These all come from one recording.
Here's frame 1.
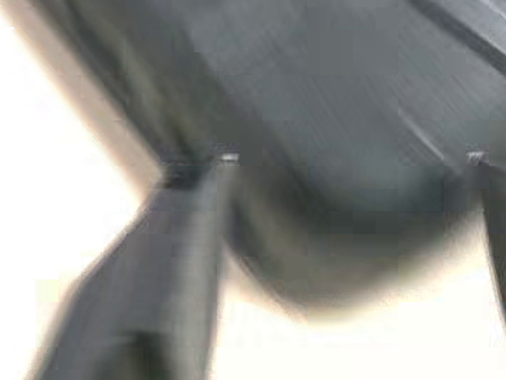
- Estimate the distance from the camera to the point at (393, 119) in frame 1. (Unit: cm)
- 11.7 centimetres
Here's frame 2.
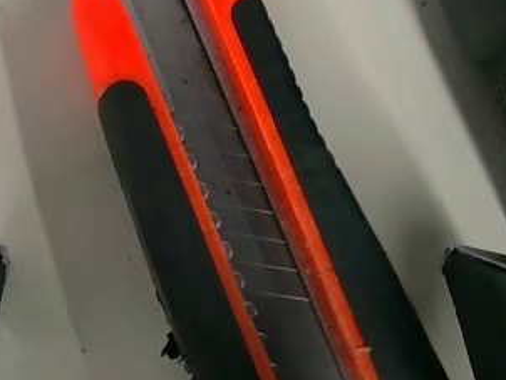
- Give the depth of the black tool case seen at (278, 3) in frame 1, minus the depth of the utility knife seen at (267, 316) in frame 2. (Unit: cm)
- 3.9 centimetres
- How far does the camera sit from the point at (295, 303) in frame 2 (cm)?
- 9.4 centimetres
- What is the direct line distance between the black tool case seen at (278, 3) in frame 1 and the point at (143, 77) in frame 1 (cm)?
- 3.7 centimetres
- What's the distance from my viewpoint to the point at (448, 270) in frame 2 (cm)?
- 10.5 centimetres
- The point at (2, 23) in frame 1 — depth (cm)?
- 17.5 centimetres
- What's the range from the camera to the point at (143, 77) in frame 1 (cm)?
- 13.7 centimetres
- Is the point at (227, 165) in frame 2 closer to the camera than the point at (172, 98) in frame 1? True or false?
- true
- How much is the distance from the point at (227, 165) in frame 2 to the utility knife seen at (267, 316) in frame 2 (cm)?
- 2.3 centimetres
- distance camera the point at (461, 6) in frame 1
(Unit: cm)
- 13.2 centimetres
